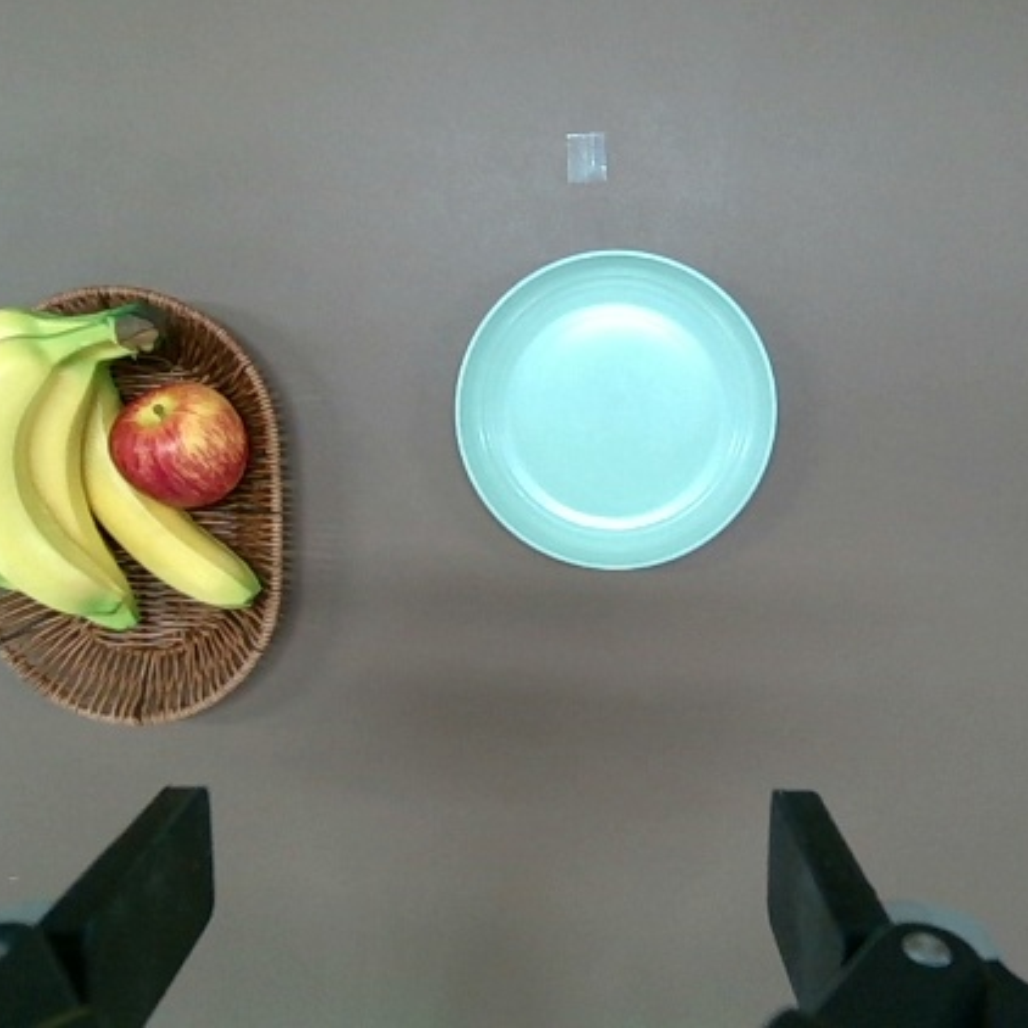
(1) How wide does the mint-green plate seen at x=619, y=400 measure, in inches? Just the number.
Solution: 7.8
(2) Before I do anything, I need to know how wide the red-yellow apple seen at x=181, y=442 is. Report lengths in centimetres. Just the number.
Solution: 7.6
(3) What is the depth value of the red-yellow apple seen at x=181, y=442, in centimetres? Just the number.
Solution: 55.4
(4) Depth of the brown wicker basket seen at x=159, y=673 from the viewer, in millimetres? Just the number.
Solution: 627
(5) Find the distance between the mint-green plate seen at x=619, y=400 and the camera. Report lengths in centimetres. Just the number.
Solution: 60.2
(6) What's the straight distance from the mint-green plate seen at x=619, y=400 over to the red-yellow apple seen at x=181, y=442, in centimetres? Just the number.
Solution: 26.7
